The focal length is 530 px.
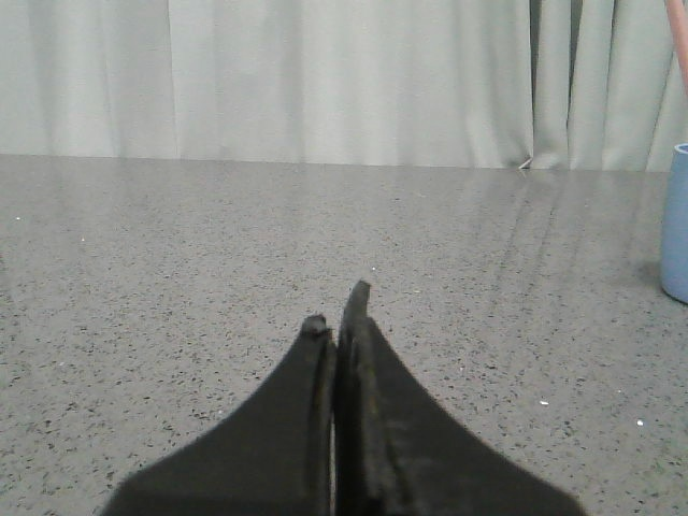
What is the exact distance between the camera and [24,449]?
22.8 centimetres

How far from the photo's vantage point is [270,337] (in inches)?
12.58

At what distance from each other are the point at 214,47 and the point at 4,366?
546 mm

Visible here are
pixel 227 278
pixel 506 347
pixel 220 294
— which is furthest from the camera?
pixel 227 278

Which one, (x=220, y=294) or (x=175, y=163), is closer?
(x=220, y=294)

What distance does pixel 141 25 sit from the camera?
71.0cm

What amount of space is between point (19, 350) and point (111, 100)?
1.757 ft

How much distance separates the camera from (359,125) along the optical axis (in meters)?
0.773

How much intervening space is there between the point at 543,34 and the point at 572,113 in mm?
124

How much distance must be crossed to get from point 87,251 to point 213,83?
374 millimetres

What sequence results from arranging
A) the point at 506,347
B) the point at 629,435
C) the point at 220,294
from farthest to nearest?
the point at 220,294 → the point at 506,347 → the point at 629,435

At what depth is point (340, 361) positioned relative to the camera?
112mm

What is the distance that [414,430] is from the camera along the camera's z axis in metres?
0.073

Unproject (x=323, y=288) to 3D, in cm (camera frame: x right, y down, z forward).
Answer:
(-1.6, 4.0, 38.6)

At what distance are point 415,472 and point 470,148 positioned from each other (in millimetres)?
762

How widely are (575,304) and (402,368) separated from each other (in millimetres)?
316

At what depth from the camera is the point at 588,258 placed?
0.458 meters

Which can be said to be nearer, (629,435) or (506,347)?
(629,435)

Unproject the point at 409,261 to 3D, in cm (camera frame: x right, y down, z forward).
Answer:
(5.4, 2.3, 43.9)

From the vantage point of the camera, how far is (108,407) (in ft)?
0.836

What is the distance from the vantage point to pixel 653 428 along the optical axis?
25.1 centimetres

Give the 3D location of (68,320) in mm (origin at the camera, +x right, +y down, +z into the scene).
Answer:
(-173, 54, 333)

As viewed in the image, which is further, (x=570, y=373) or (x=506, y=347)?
(x=506, y=347)
